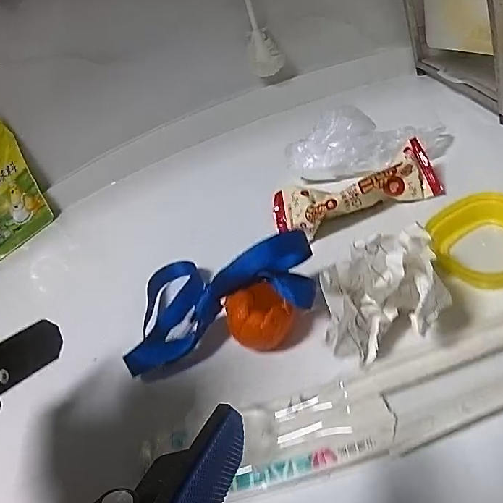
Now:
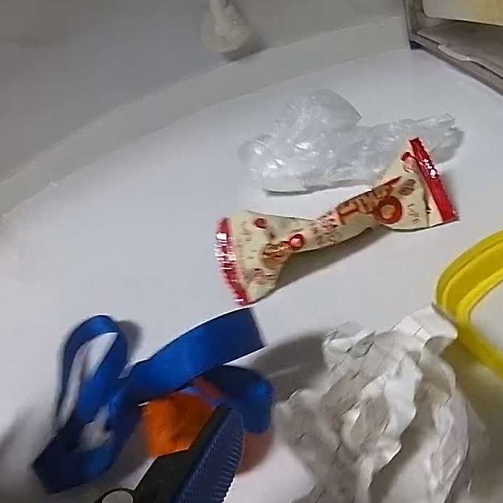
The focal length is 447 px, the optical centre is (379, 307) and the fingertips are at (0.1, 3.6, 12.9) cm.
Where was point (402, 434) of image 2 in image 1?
[397, 294]
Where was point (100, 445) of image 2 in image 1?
[185, 334]
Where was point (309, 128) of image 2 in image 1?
[337, 132]
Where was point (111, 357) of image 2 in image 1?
[189, 287]
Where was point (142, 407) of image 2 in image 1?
[222, 301]
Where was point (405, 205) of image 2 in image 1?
[406, 182]
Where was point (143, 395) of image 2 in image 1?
[224, 290]
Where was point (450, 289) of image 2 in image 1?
[434, 233]
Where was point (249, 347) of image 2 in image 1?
[302, 251]
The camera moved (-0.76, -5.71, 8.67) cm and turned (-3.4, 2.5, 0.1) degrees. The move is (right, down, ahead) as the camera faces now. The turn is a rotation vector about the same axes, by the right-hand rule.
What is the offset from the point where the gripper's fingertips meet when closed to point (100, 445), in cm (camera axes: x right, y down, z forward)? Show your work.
In image 1: (185, 334)
Lens distortion: too large to triangulate
Depth ~ 15.3 cm
Right of the camera ~ -11.6 cm
Down from the camera ~ 5.7 cm
Offset = (right, down, depth) - fingertips = (-11.6, 5.7, 15.3) - (0.1, 3.6, 12.9) = (-11.7, 2.1, 2.4) cm
Is that point where the fingertips would close? no
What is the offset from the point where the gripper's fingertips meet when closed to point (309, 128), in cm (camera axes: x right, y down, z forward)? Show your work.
In image 1: (337, 132)
Lens distortion: too large to triangulate
Depth ~ 24.8 cm
Right of the camera ~ -4.2 cm
Down from the camera ~ -10.7 cm
Offset = (right, down, depth) - fingertips = (-4.2, -10.7, 24.8) - (0.1, 3.6, 12.9) = (-4.3, -14.3, 11.9) cm
Is that point where the fingertips would close? no
